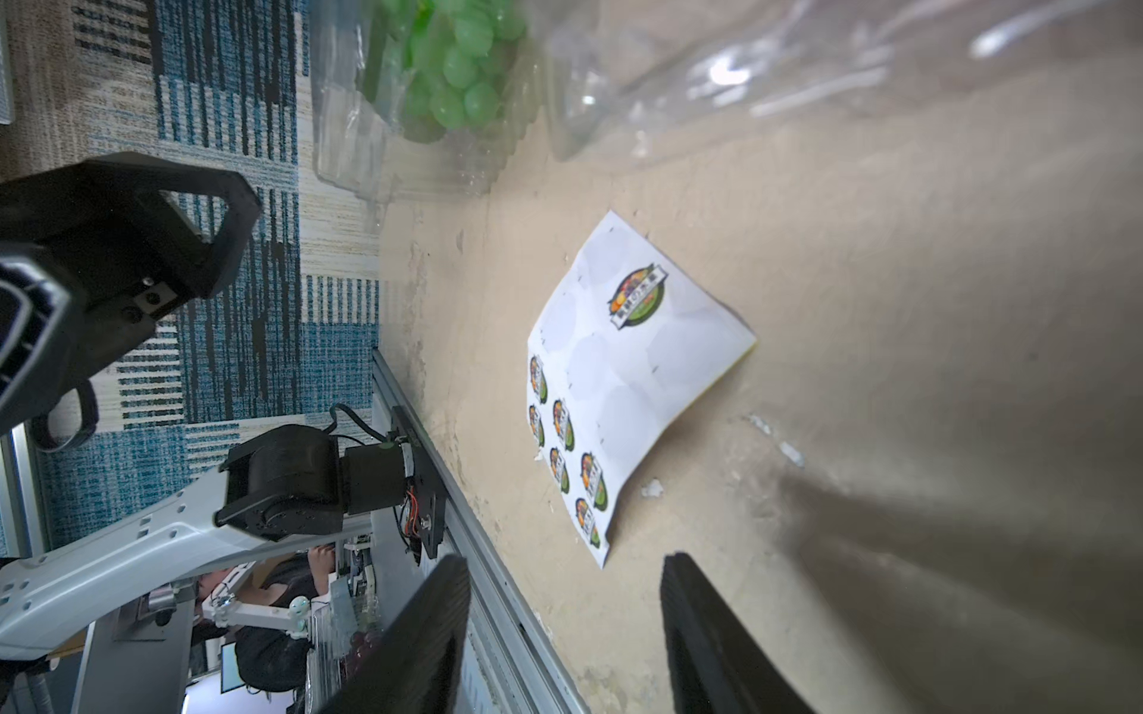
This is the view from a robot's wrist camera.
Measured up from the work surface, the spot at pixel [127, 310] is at 16.9 cm.
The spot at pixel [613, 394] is 1.5 cm above the work surface.
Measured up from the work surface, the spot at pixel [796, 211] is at 0.0 cm.
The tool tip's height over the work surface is 5.1 cm.
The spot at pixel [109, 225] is 17.5 cm above the work surface.
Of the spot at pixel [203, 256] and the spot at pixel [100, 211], the spot at pixel [100, 211] is higher.
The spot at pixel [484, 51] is 2.1 cm above the work surface.
